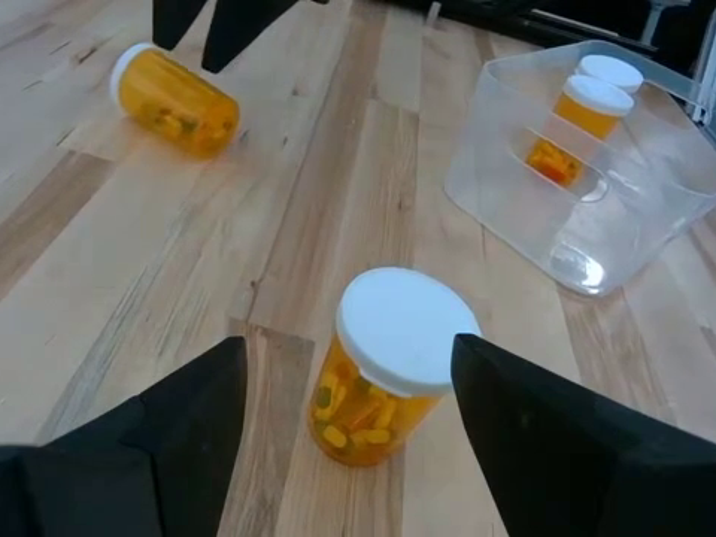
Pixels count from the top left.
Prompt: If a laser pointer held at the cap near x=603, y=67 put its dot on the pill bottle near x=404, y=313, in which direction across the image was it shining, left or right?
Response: left

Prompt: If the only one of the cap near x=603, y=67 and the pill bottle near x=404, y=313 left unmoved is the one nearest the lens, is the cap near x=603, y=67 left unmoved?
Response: no

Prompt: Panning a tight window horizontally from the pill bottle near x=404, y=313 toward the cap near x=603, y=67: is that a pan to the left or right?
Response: right

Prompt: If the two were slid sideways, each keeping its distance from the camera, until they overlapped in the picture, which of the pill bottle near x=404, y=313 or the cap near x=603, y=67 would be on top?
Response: the pill bottle

